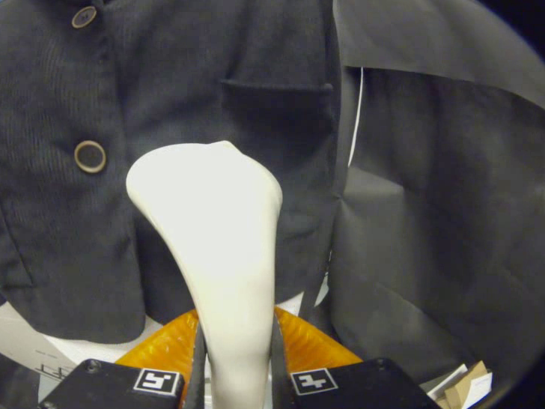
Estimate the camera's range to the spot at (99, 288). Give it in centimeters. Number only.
14.5
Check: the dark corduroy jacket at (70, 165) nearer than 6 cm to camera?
no
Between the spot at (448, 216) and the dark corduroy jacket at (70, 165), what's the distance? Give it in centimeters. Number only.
71.4
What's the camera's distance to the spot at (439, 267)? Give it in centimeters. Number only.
53.7
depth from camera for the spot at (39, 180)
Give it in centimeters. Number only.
10.2
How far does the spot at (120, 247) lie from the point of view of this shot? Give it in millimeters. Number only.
153
